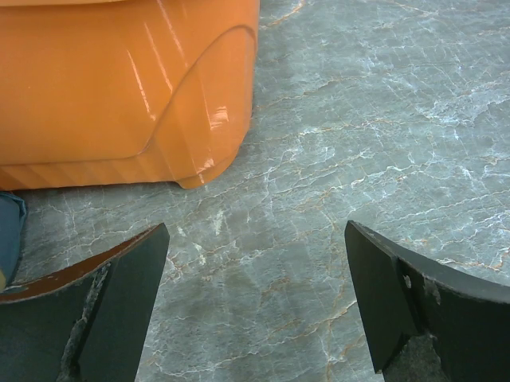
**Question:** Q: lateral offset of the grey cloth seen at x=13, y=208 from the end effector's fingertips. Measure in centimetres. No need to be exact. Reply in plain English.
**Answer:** 17 cm to the left to line up with the grey cloth seen at x=13, y=208.

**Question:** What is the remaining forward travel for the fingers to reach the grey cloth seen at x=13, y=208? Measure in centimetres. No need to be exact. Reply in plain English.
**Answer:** Estimated 4 cm.

